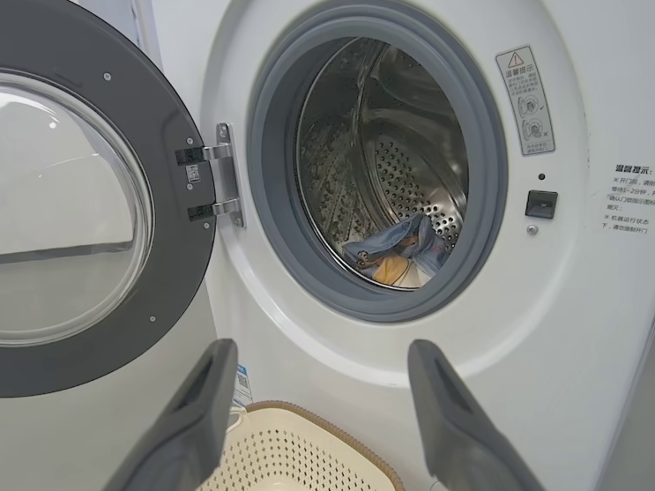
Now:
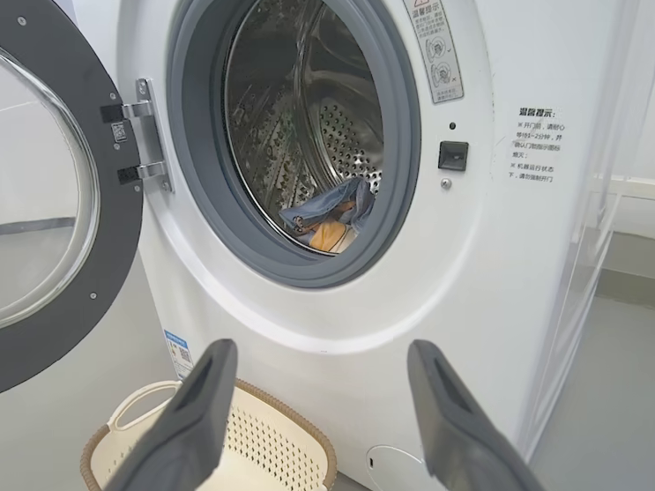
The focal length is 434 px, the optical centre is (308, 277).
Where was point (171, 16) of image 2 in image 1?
[257, 67]
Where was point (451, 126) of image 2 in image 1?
[541, 177]
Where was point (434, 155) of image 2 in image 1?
[521, 202]
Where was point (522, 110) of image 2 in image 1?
[618, 167]
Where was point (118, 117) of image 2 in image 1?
[196, 159]
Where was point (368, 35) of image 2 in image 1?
[459, 92]
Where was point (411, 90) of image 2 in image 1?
[500, 142]
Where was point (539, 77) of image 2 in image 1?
[637, 137]
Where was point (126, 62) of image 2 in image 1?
[209, 108]
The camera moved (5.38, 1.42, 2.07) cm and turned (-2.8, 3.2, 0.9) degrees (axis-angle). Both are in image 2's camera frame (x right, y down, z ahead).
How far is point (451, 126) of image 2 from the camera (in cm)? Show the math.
Match in image 1: (541, 177)
Lens distortion: small
Without the rotation = (541, 177) rotated by (2.8, -3.2, -0.9) degrees = (512, 154)
Disparity in x = 512 - 451 = 61 px
Pixels from centre = 512 - 308 = 204 px
Depth = (focal length × move right - pixels from centre × move ahead) / disparity = (434 × 5.38 - 204 × 2.07) / 61 = (2334.92 - 422.28) / 61 = 1912.64 / 61 = 31.4 cm
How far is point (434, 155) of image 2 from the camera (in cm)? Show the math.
Match in image 1: (521, 202)
Lens distortion: small
Without the rotation = (521, 202) rotated by (2.8, -3.2, -0.9) degrees = (492, 179)
Disparity in x = 492 - 434 = 58 px
Pixels from centre = 492 - 308 = 184 px
Depth = (focal length × move right - pixels from centre × move ahead) / disparity = (434 × 5.38 - 184 × 2.07) / 58 = (2334.92 - 380.88) / 58 = 1954.04 / 58 = 33.7 cm
